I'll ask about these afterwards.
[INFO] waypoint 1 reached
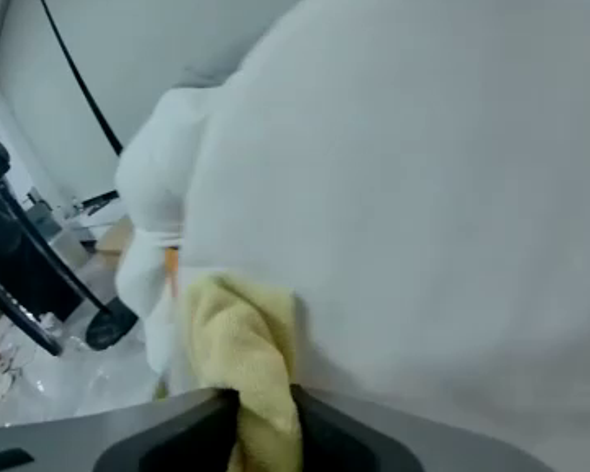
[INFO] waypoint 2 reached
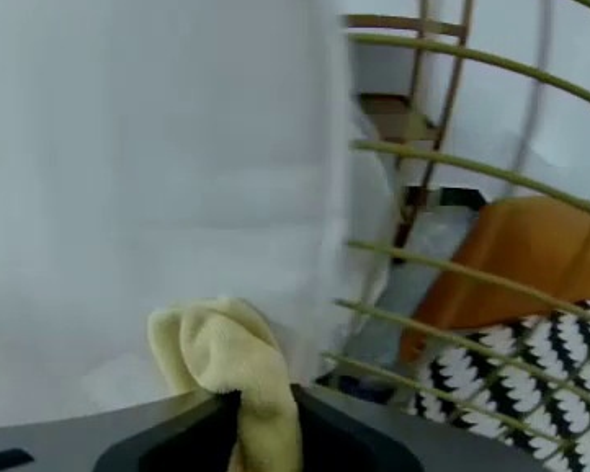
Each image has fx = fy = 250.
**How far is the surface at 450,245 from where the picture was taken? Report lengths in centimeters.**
89.6

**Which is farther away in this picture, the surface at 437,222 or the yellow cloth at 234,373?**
surface at 437,222

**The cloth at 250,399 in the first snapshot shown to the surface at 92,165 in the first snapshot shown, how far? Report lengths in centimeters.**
247.9

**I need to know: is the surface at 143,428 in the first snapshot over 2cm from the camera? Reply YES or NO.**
YES

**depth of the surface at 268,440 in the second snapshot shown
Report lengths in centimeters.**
7.7

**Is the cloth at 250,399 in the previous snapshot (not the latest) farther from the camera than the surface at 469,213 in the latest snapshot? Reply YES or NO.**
NO

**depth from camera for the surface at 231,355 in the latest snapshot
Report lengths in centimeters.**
8.8

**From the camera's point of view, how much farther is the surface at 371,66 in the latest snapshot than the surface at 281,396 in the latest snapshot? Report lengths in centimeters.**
58.7

